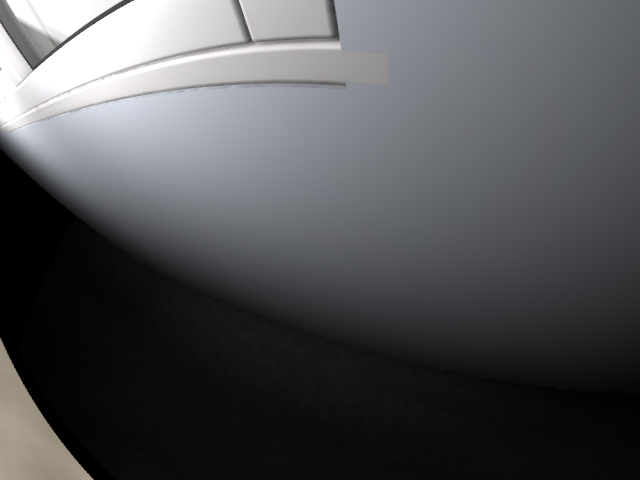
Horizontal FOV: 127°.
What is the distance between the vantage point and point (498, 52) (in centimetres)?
9.0

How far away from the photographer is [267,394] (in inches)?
45.80

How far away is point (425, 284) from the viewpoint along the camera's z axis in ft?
1.115

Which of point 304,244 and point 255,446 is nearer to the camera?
point 304,244

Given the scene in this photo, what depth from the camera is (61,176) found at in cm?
52.8

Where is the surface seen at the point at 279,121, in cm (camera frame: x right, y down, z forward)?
(-2.7, -7.9, 18.1)

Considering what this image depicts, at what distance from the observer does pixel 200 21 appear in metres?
0.120

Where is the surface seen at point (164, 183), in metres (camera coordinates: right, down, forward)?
(-0.205, -0.074, 0.337)

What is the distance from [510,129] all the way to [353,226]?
174 mm

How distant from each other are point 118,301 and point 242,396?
1051 mm

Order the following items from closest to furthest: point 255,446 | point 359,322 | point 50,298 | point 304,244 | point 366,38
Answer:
point 366,38 → point 304,244 → point 359,322 → point 255,446 → point 50,298

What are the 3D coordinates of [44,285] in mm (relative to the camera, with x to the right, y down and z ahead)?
(-2459, 406, 1720)

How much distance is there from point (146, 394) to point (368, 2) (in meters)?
1.753

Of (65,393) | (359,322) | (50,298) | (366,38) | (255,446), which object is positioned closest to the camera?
(366,38)

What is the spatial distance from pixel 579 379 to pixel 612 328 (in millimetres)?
698

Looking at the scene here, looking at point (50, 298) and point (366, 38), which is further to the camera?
point (50, 298)

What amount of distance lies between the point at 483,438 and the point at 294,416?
850 millimetres

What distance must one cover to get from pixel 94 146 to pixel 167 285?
139.2 cm

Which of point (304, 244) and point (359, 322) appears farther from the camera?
point (359, 322)

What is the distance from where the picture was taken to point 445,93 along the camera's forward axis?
0.121m

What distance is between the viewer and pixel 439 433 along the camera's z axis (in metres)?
0.963

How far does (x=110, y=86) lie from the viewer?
0.612 ft

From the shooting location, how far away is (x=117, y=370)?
1.296 m
